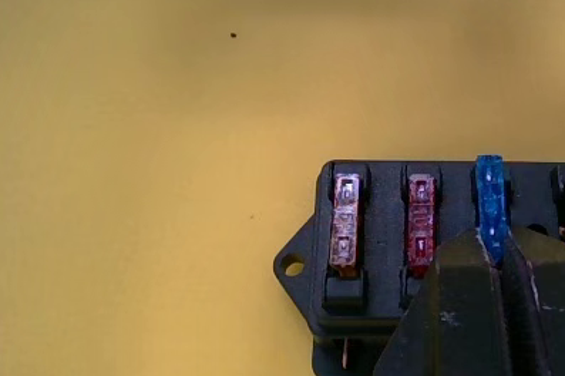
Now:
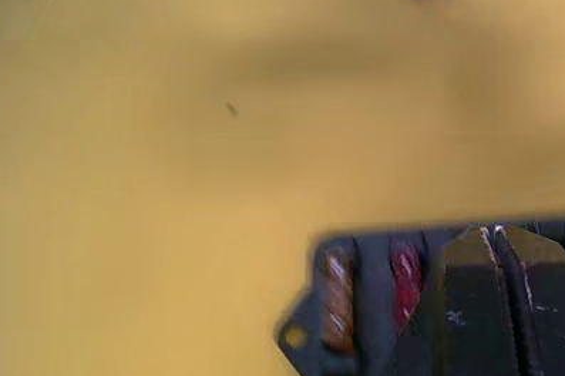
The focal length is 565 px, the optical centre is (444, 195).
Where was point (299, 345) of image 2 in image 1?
[298, 276]
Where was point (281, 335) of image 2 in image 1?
[278, 266]
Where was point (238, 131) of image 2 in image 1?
[239, 60]
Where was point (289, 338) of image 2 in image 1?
[288, 270]
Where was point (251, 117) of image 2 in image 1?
[254, 46]
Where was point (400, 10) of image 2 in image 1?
out of view
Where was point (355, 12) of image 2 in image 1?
out of view
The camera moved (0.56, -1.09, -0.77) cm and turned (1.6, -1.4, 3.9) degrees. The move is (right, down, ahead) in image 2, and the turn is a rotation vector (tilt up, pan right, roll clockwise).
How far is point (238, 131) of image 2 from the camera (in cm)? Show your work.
Same point in image 1: (239, 60)
Lens distortion: small
With the camera's turn undone = (239, 60) rotated by (-1.6, 1.4, -3.9) degrees = (248, 91)
Disparity in y = 91 - 131 = -40 px
Pixels from centre = 91 - 195 = -104 px
Depth = (focal length · move down - pixels from centre · move ahead) / disparity = (565 · (-1.09) - (-104) · (-0.77)) / (-40) = (-615.85 - 80.08) / (-40) = -695.93 / (-40) = 17.4 cm
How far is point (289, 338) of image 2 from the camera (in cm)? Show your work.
Same point in image 1: (288, 270)
Lens distortion: small
With the camera's turn undone = (288, 270) rotated by (-1.6, 1.4, -3.9) degrees = (308, 296)
Disparity in y = 296 - 338 = -42 px
Pixels from centre = 296 - 195 = 101 px
Depth = (focal length · move down - pixels from centre · move ahead) / disparity = (565 · (-1.09) - 101 · (-0.77)) / (-42) = (-615.85 - (-77.77)) / (-42) = -538.08 / (-42) = 12.8 cm
